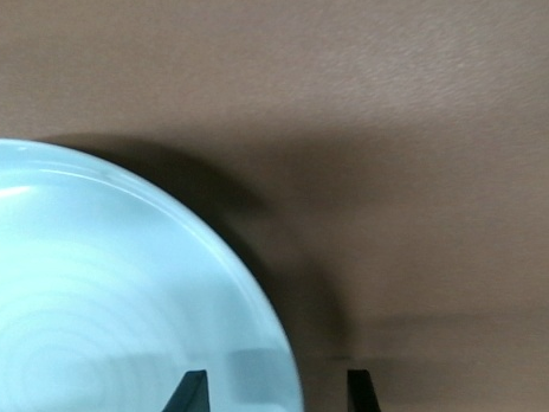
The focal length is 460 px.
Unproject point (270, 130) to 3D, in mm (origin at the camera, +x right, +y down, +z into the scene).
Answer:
(-1, -24, 148)

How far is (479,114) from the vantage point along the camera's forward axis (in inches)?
5.42

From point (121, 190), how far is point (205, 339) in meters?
0.06

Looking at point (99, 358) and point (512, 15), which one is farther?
point (99, 358)

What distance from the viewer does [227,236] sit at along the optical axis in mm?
158

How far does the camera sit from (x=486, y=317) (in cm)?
14.8

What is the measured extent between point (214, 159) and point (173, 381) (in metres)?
0.08

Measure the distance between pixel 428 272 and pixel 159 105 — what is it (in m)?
0.10

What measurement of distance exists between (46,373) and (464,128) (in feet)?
0.54

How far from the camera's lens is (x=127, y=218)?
0.15m

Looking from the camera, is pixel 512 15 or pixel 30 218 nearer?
pixel 512 15

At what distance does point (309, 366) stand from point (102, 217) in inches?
3.44

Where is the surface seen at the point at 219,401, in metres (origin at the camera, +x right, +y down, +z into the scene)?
(-0.019, 0.068, 0.157)

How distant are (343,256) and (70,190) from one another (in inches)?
3.58

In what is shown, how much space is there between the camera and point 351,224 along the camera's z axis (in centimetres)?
15.0

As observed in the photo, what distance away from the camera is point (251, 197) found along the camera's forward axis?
0.15 m

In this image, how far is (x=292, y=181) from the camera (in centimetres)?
15.1

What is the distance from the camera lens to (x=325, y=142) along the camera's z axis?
0.15 metres

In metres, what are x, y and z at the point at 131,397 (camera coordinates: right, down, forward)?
(-0.051, 0.068, 0.163)

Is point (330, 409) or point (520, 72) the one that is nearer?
point (520, 72)

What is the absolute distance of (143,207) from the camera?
14.9 centimetres
